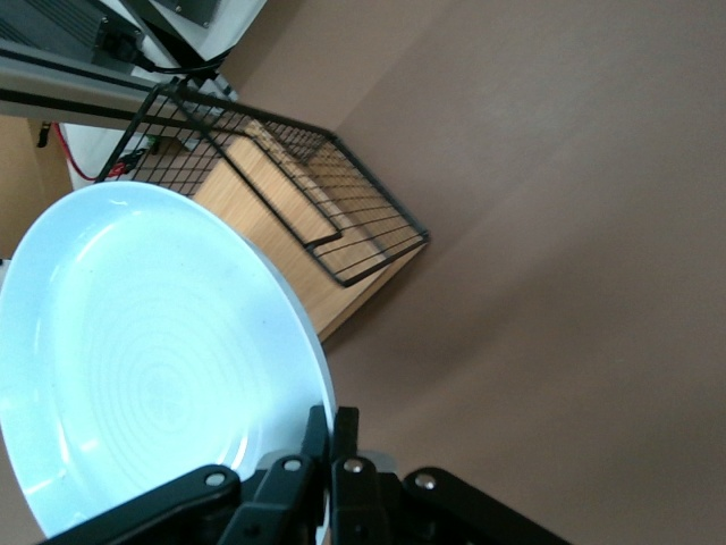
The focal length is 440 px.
Which is closer to the camera if you compare the point at (247, 172) and the point at (399, 18)? Reply in plain English. Between the point at (247, 172) and the point at (399, 18), the one that comes first in depth is the point at (247, 172).
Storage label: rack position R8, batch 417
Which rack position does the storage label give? The label gives rack position R8.
Between the plate at pixel (148, 352) and the point at (351, 167), how much farther out is the latter? Reply in plain English. Along the optical axis, the point at (351, 167) is offset behind the plate at pixel (148, 352) by 25.3 centimeters.
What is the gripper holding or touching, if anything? A pale blue plate
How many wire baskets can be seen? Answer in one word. One
Estimate the distance from the camera to the point at (150, 270). Reply in plain English. The distance from the camera to the point at (150, 270) is 18.7 centimeters.
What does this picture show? A black gripper is at a pale blue plate, with a black wire basket and a light wooden surface behind it.
Distance from camera: which is greater, the point at (381, 157) or the point at (312, 353)? Reply in plain English. In terms of distance to the camera, between the point at (381, 157) and the point at (312, 353) the larger belongs to the point at (381, 157).
